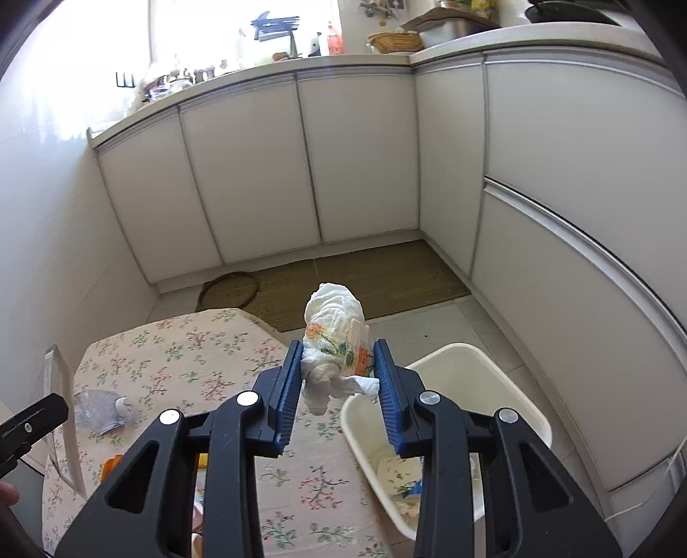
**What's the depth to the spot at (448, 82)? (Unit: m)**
0.535 meters

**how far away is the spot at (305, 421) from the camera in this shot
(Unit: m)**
0.302 meters

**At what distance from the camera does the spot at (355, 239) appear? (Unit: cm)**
106.7 centimeters

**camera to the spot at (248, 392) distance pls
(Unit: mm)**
81 millimeters

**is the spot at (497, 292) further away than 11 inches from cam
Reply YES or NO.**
YES

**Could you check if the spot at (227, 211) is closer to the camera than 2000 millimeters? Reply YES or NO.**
YES

